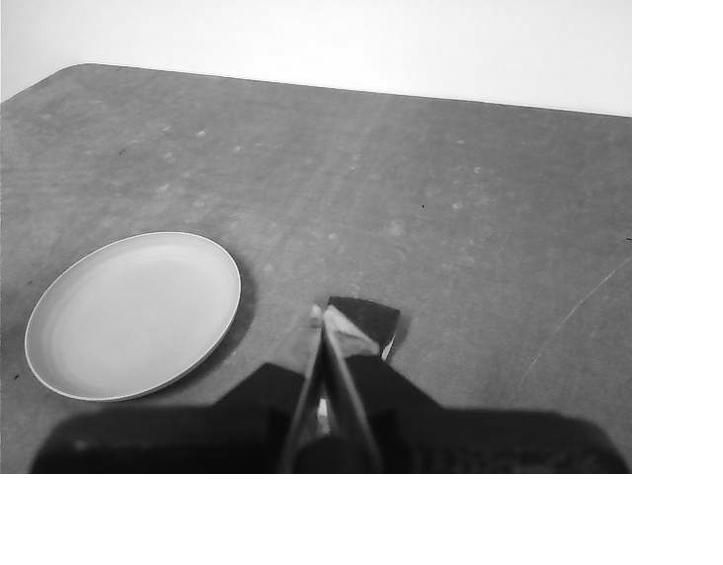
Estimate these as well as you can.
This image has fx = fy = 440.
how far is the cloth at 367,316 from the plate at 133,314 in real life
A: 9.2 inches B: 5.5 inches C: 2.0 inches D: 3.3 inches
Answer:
A
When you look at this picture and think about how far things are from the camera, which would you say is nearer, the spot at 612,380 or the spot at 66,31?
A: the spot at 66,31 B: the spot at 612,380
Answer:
B
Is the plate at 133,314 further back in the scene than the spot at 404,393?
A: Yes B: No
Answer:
A
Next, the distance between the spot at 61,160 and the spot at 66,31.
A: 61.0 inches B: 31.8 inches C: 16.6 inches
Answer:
C
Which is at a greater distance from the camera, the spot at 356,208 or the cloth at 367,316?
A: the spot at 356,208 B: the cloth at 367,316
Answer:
A
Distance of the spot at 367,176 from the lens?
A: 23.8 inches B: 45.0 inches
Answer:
A
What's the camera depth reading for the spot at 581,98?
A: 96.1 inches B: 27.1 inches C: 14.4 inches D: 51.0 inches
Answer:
B
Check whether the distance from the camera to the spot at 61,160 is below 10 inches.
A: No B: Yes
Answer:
A
